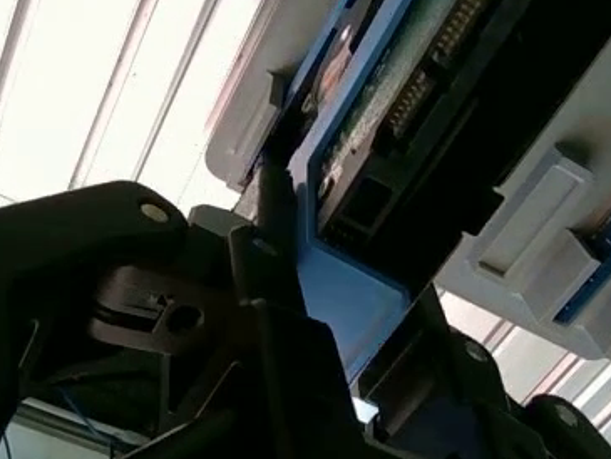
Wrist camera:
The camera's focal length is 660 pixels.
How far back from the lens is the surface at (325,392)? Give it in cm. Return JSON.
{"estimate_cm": 8.2}
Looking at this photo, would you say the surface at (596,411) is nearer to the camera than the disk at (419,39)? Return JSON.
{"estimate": false}
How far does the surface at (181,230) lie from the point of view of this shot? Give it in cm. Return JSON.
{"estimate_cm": 11.0}
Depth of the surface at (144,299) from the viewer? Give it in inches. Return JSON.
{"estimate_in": 4.1}
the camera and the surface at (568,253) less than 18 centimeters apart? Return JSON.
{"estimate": false}
